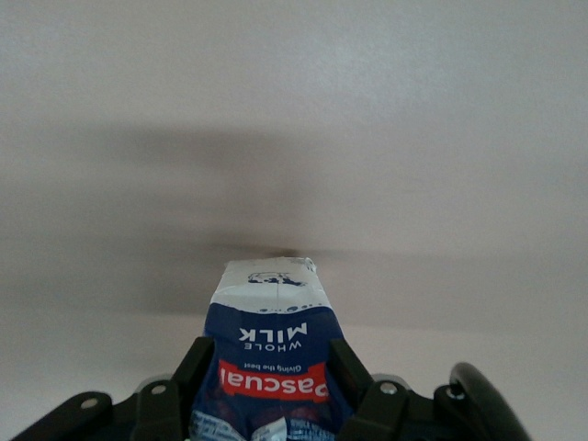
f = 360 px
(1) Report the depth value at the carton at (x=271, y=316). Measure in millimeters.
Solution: 156
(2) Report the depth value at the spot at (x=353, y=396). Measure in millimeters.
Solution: 112
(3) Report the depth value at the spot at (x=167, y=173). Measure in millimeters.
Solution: 314
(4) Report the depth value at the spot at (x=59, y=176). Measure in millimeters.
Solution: 314
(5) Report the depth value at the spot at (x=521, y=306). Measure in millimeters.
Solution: 359
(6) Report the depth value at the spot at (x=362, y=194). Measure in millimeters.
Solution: 322
